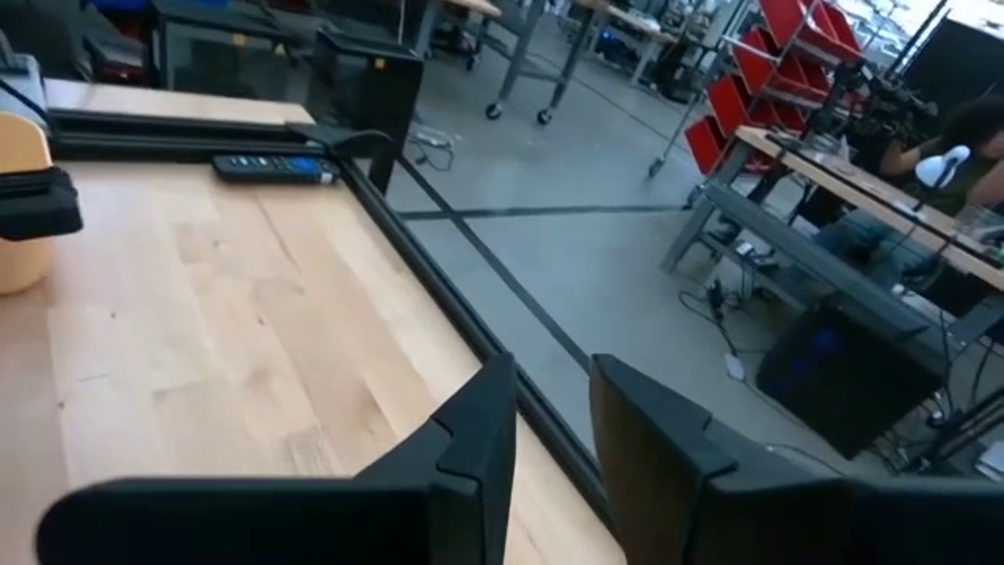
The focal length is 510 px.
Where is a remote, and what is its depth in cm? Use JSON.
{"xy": [248, 170], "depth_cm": 55.4}
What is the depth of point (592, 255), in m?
2.649
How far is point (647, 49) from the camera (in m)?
6.190
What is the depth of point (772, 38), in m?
3.390
